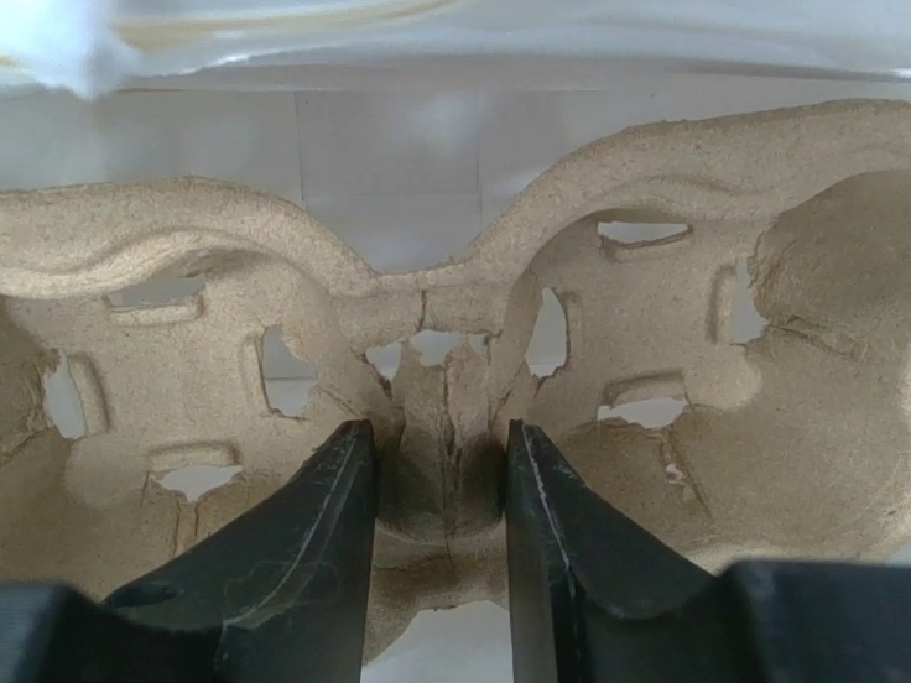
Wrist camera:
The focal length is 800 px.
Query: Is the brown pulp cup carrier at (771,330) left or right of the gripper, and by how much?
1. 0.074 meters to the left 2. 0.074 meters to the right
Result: 2
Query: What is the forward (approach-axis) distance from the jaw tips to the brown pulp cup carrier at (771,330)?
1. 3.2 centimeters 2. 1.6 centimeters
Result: 1
